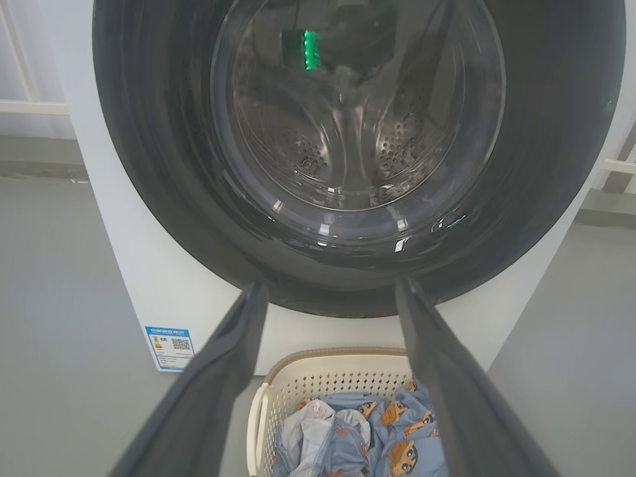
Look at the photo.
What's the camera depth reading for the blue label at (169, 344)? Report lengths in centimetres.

Approximately 52.5cm

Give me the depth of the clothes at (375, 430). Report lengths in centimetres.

Approximately 46.6cm

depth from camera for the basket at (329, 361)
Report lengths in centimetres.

Approximately 49.1cm

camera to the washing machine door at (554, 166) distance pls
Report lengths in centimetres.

Approximately 30.1cm

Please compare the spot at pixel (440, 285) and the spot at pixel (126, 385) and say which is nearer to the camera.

The spot at pixel (440, 285)

